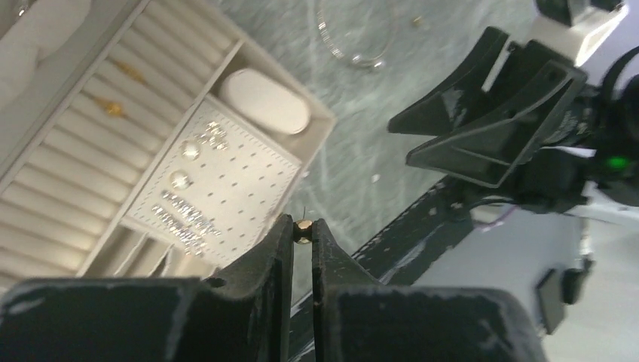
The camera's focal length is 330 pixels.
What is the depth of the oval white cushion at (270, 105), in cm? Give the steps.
True size ~ 7.4 cm
Endpoints: (225, 79), (306, 126)
Apparent size = sqrt((306 - 225)**2 + (126 - 79)**2) = 94 px
Distance from the camera = focal length * true size / apparent size = 330 * 7.4 / 94 = 26.0 cm
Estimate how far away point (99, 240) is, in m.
0.221
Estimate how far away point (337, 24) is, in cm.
37.1
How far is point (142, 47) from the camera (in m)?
0.224
